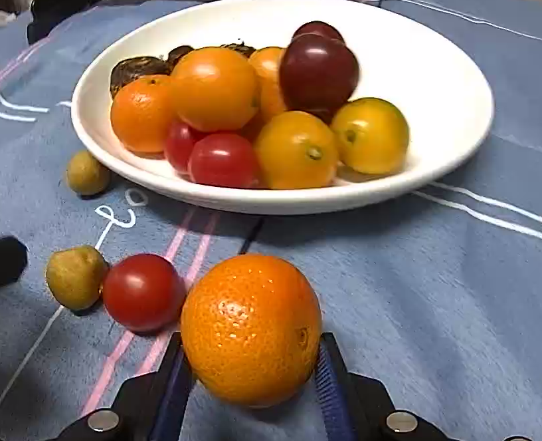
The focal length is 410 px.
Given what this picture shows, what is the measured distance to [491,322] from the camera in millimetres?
147

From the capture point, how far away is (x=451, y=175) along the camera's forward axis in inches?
8.18

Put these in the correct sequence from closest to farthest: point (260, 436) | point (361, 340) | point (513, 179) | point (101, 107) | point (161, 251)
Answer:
point (260, 436) < point (361, 340) < point (161, 251) < point (513, 179) < point (101, 107)

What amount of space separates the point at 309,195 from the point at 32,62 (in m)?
0.368

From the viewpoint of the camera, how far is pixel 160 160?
210 mm

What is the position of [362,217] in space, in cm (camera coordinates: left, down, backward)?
(-4.3, -0.2, -18.9)

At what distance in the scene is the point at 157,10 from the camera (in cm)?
40.5

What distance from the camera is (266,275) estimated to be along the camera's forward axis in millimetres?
110

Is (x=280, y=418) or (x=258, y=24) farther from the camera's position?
(x=258, y=24)

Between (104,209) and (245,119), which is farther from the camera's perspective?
(104,209)

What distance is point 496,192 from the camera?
19.8 cm

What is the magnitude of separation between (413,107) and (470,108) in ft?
0.138

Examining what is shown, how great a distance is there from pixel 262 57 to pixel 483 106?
0.130 m

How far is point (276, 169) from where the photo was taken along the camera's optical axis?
163mm

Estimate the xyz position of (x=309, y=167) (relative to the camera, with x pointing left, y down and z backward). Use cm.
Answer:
(-1.5, -2.1, -16.0)

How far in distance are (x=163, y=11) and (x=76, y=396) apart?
0.406 m

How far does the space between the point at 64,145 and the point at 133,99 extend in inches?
3.09

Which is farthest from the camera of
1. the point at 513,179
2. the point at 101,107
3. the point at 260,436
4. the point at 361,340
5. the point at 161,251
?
the point at 101,107

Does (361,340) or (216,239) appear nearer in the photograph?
(361,340)

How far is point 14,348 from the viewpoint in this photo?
147 mm

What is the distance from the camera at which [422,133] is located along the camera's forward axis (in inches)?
8.63

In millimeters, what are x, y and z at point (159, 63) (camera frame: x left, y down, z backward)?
(70, -101, -243)

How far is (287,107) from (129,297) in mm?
115
